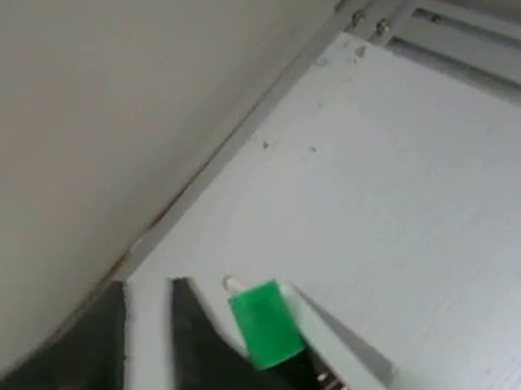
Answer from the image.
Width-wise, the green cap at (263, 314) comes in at 2.3 cm.
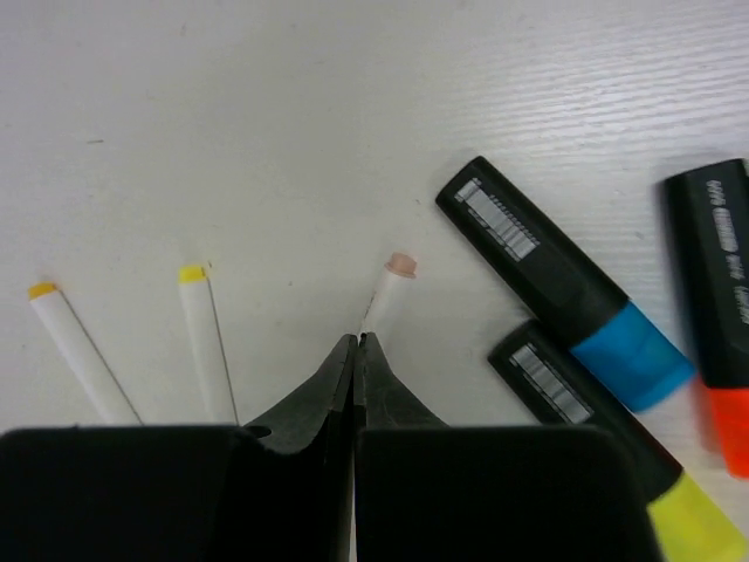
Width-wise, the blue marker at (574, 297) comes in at 2.7 cm.
